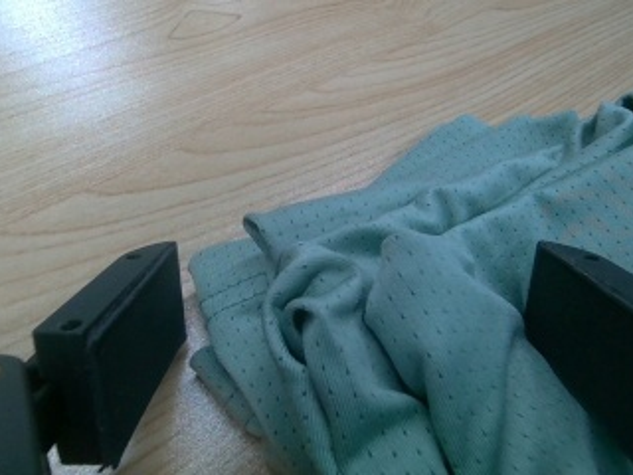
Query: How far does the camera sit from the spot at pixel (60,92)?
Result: approximately 14.0 cm
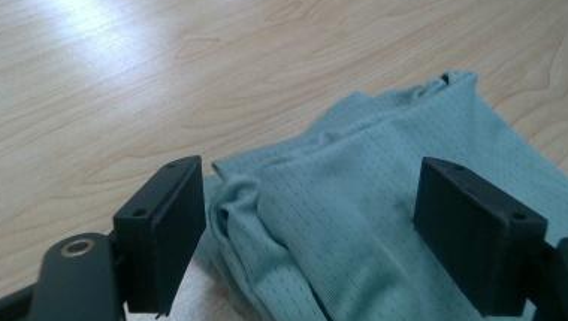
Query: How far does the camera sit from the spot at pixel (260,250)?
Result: approximately 9.0 cm
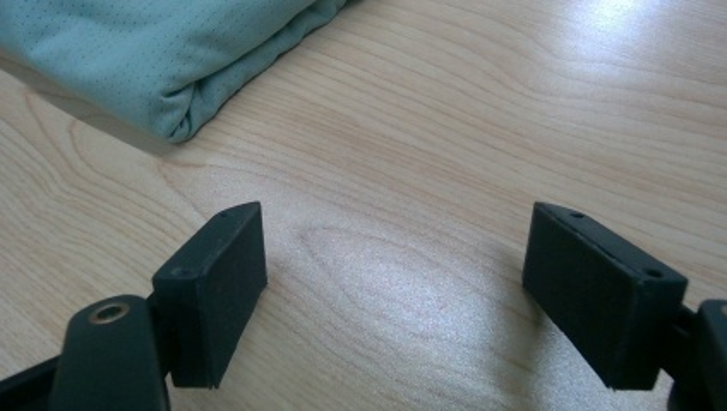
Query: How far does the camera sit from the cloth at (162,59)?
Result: approximately 11.7 cm
